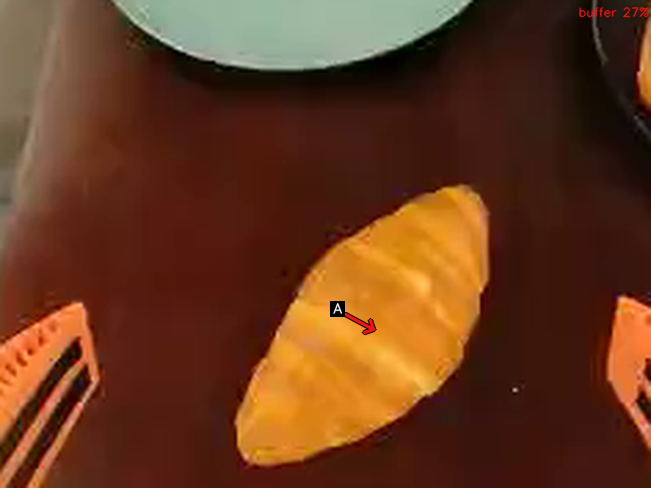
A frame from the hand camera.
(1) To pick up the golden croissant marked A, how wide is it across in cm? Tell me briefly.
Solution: Best guess: 6.7 centimetres.
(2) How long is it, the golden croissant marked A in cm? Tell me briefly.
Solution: Somewhere around 11.6 centimetres.
